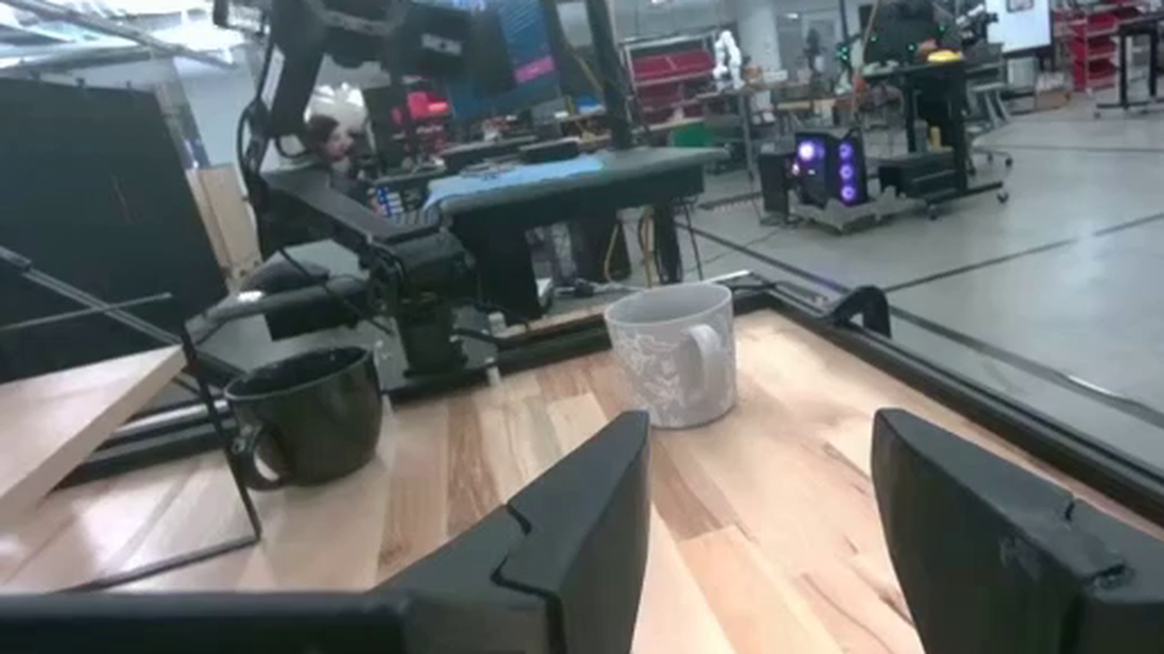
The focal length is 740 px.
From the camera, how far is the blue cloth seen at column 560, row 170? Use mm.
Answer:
~1222 mm.
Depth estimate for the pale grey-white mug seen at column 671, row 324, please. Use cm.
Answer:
~54.3 cm.
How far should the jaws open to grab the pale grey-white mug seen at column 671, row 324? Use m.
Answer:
~0.086 m.
